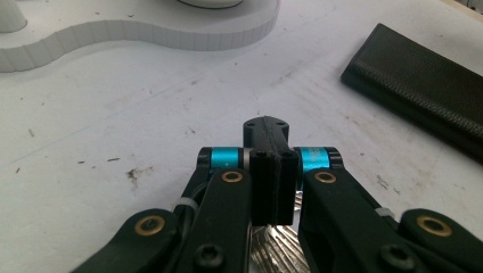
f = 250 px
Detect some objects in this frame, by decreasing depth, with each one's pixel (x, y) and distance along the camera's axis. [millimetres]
- black leather case: [445, 98], 189 mm
- white wavy plastic base: [55, 29], 158 mm
- silver ridged metal object: [273, 248], 118 mm

